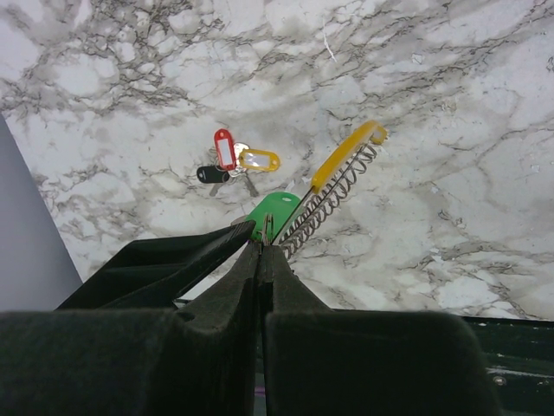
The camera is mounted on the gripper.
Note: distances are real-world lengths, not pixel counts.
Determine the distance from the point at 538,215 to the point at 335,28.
About 25.4 cm
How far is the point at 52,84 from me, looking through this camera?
About 47.0 cm
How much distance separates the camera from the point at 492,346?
About 37.7 cm
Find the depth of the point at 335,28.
About 31.1 cm
